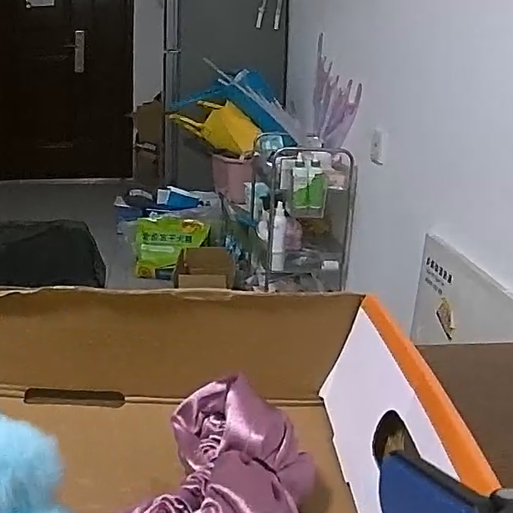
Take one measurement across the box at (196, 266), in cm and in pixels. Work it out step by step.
True size ≈ 19.5 cm
Opposite edges: (176, 266), (235, 268)
Size in pixels = √((235 − 176)² + (268 − 266)²) = 59 px
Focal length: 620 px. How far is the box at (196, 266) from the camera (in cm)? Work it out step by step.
Distance from the camera = focal length × true size / size in pixels = 620 × 19.5 / 59 = 204.9 cm
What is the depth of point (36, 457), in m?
0.187
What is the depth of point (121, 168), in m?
4.567
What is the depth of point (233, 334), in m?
0.334
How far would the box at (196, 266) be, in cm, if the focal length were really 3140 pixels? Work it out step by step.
Distance from the camera = focal length × true size / size in pixels = 3140 × 19.5 / 59 = 1037.8 cm
